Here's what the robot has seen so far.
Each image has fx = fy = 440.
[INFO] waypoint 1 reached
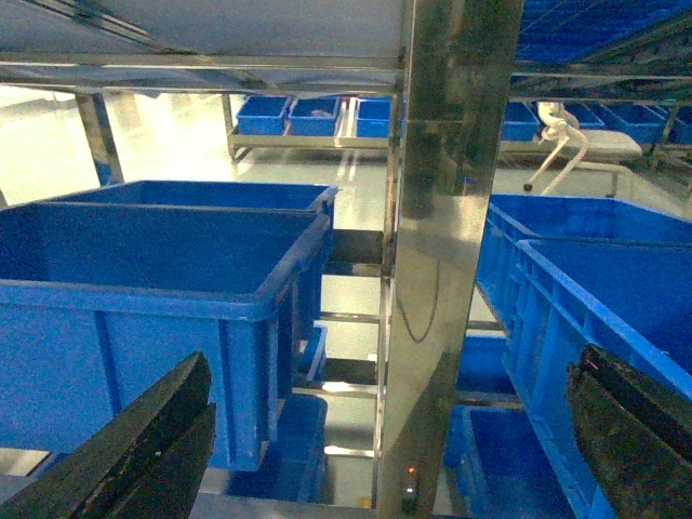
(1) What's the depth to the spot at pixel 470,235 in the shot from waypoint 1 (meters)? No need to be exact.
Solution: Around 0.19 meters
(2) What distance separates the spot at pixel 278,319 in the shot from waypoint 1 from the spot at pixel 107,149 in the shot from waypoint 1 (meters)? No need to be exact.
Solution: Around 0.80 meters
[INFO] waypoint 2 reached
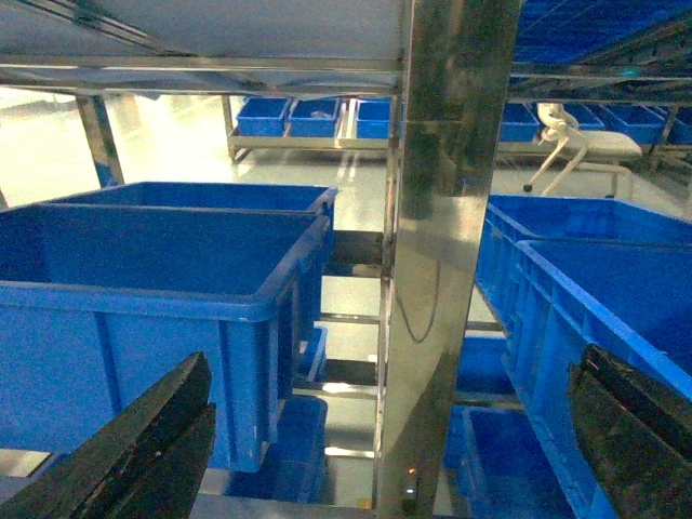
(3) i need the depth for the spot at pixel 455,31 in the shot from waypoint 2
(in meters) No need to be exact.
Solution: Around 0.15 meters
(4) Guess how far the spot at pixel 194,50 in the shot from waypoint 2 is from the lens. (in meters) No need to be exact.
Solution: Around 0.38 meters
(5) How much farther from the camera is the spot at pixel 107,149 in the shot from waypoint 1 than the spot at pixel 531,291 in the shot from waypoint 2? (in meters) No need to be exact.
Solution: 0.47 meters
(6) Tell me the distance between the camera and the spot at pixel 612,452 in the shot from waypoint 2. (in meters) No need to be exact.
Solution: Around 0.09 meters
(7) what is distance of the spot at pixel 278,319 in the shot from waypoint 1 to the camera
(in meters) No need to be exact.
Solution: Around 0.40 meters
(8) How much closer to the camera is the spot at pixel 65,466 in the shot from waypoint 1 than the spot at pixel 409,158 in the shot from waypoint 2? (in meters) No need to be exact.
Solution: 0.12 meters
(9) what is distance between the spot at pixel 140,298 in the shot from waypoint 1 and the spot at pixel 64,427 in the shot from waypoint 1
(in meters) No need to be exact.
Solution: Around 0.16 meters
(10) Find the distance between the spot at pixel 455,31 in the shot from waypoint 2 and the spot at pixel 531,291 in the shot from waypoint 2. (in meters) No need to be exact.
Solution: Around 0.39 meters
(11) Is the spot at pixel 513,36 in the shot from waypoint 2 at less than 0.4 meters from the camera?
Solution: Yes
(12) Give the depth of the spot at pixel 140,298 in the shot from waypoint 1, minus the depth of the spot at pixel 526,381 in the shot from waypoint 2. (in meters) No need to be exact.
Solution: -0.18 meters
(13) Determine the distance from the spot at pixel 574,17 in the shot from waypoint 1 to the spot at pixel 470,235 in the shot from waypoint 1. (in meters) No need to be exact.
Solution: Around 0.31 meters
